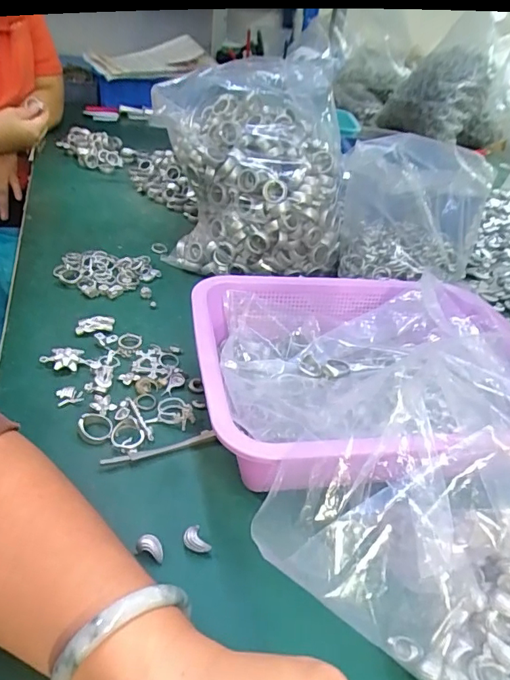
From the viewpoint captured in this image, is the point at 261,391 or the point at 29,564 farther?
the point at 261,391

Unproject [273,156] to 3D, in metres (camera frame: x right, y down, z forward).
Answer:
(0.020, -0.207, 0.546)

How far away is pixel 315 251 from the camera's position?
0.577 m

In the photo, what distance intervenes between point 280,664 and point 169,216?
646 mm

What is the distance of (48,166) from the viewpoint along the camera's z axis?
0.854 metres

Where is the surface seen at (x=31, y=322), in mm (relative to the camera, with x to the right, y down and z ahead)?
(-224, -17, 486)

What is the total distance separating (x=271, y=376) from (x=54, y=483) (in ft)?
0.637

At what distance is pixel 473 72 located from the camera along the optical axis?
1278mm

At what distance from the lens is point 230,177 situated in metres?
0.540

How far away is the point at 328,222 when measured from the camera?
0.569 meters

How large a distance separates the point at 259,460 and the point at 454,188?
1.489 feet

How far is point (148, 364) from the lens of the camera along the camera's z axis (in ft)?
1.515

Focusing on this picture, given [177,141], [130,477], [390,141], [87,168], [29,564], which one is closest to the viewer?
[29,564]

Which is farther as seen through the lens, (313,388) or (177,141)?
(177,141)

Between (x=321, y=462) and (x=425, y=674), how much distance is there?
0.124m

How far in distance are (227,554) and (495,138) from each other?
146.0 centimetres

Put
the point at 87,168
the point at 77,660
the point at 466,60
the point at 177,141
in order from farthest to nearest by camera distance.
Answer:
the point at 466,60 → the point at 87,168 → the point at 177,141 → the point at 77,660

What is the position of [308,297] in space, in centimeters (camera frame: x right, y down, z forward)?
(5.3, -4.2, 47.6)

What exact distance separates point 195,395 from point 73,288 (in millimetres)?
216

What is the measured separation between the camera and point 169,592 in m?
0.228

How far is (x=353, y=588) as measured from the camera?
0.756 feet

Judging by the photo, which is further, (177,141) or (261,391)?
(177,141)

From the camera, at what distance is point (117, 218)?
0.726m
